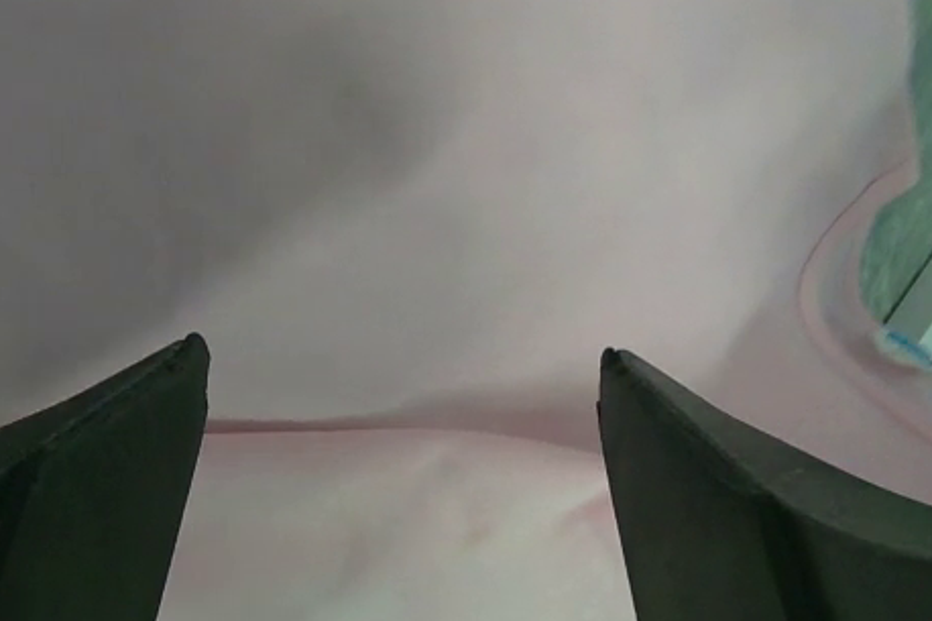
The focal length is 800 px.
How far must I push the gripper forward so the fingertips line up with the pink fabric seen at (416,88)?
7.1 centimeters

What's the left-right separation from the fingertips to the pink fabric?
right by 0.1 centimeters

